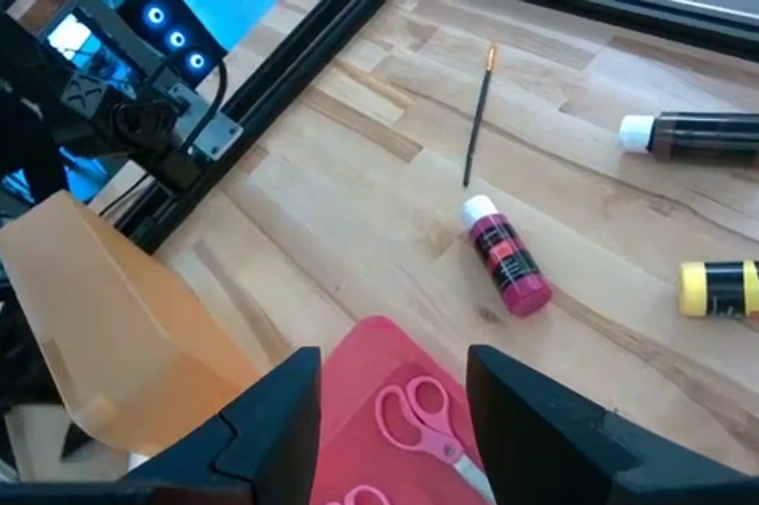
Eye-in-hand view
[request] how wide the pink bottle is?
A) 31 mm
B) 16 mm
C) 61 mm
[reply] A
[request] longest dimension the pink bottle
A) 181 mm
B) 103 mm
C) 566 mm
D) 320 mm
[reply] B
